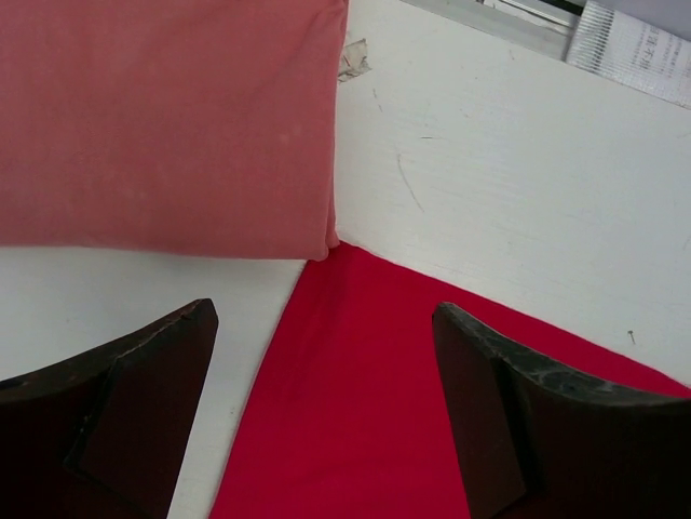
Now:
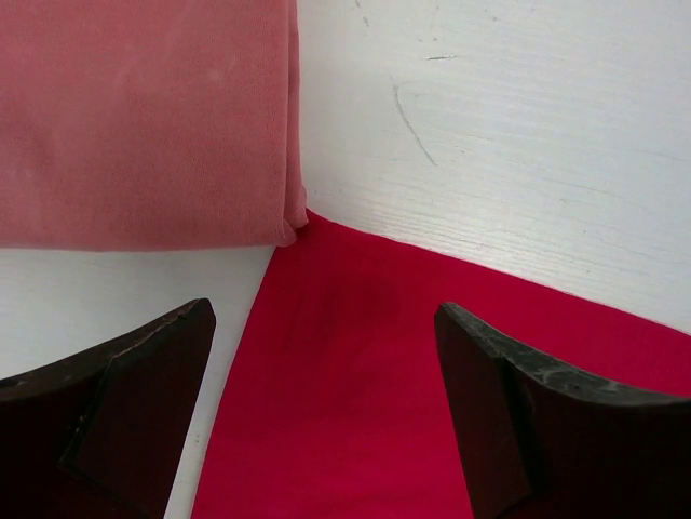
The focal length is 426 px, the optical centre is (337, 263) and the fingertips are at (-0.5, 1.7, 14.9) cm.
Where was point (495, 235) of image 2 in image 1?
[462, 264]
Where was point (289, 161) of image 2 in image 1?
[331, 201]
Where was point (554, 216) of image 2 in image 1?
[502, 253]
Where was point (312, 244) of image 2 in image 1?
[334, 261]
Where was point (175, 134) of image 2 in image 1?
[249, 175]
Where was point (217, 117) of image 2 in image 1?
[282, 166]
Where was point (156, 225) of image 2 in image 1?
[215, 238]
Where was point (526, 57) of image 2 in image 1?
[487, 143]
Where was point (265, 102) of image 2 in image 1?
[317, 158]
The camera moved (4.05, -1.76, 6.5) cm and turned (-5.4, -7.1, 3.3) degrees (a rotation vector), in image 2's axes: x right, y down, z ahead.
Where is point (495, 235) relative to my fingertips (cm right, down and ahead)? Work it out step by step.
In image 1: (462, 264)
Lens distortion: small
Corrected for the turn = (462, 264) rotated by (5.4, 7.1, -3.3) degrees = (521, 214)
Parallax in x = 521 − 495 = 26 px
Pixels from centre = 521 − 337 = 184 px
Depth = (focal length × move right − pixels from centre × move ahead) / parallax = (426 × 4.05 − 184 × 6.5) / 26 = (1725.3 − 1196) / 26 = 529.3 / 26 = 20.4 cm
Right of the camera = (x − centre x) × depth / focal length = (495 − 337) × 20.4 / 426 = 7.6 cm
Down from the camera = (y − centre y) × depth / focal length = (235 − 263) × 20.4 / 426 = -1.3 cm
From the fingertips = (right, down, depth) − fingertips = (7.6, -1.3, 20.4) − (-0.5, 1.7, 14.9) = (8.1, -3.0, 5.5) cm
Between the fingers? no
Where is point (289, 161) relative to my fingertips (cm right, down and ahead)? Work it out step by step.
In image 1: (331, 201)
Lens distortion: small
Corrected for the turn = (331, 201) rotated by (5.4, 7.1, -3.3) degrees = (380, 158)
Parallax in x = 380 − 289 = 91 px
Pixels from centre = 380 − 337 = 43 px
Depth = (focal length × move right − pixels from centre × move ahead) / parallax = (426 × 4.05 − 43 × 6.5) / 91 = (1725.3 − 279.5) / 91 = 1445.8 / 91 = 15.9 cm
Right of the camera = (x − centre x) × depth / focal length = (289 − 337) × 15.9 / 426 = -1.8 cm
Down from the camera = (y − centre y) × depth / focal length = (161 − 263) × 15.9 / 426 = -3.8 cm
From the fingertips = (right, down, depth) − fingertips = (-1.8, -3.8, 15.9) − (-0.5, 1.7, 14.9) = (-1.3, -5.5, 1.0) cm
Between the fingers? no
